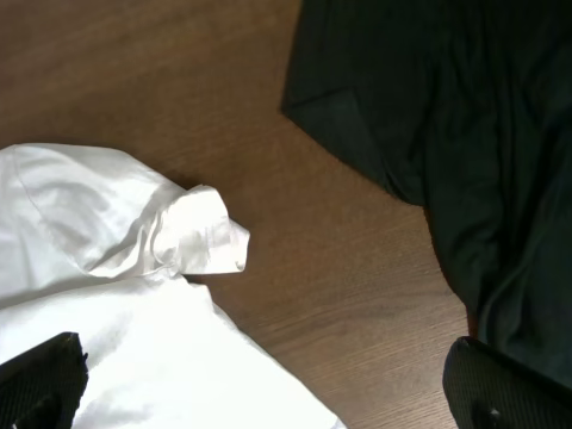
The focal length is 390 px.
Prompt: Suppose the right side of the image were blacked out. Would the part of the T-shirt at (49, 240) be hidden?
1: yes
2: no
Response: 2

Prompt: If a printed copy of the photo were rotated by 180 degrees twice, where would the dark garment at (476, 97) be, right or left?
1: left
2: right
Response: 2

